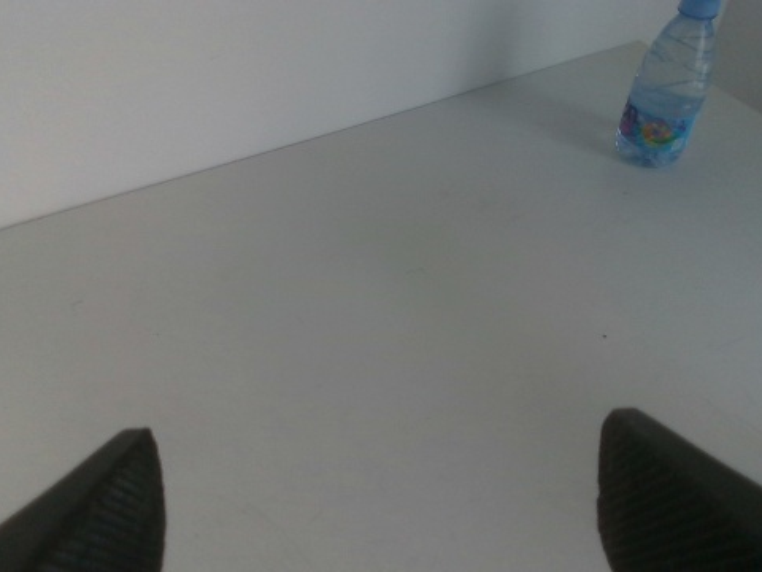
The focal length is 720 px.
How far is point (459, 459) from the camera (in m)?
0.476
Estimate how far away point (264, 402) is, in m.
0.505
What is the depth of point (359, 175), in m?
0.690
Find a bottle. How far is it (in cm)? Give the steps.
Location: (673, 73)
Opposite edges: (641, 69), (705, 91)
Size in pixels = √((705 - 641)² + (91 - 69)²) = 68 px
Real size ≈ 6.1 cm
Depth = focal length · real size / size in pixels = 720 · 6.1 / 68 = 64.6 cm
